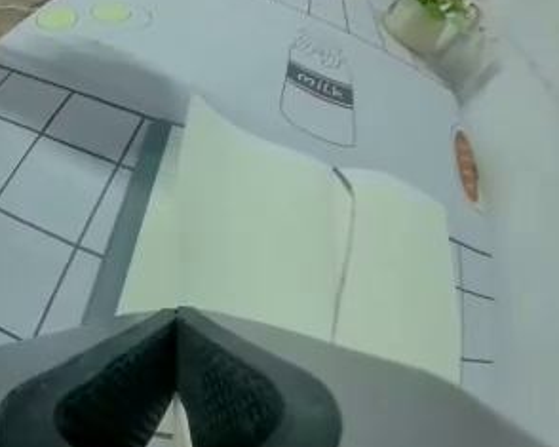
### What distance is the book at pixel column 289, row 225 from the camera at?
23.0 cm

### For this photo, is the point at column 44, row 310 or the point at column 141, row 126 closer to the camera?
the point at column 44, row 310

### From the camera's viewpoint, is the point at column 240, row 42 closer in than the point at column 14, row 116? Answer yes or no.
no

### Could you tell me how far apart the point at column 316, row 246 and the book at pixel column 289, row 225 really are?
2.6 cm

